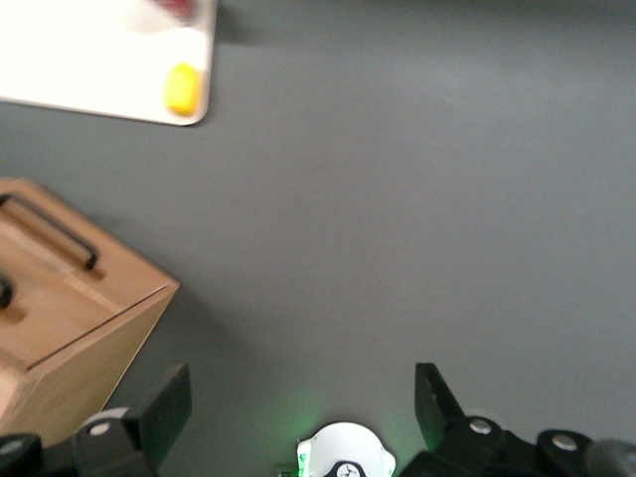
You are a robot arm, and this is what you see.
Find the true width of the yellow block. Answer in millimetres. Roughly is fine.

55 millimeters

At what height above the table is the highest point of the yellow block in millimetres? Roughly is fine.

34 millimeters

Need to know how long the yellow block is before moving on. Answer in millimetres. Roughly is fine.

78 millimeters

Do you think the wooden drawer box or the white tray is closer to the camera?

the wooden drawer box

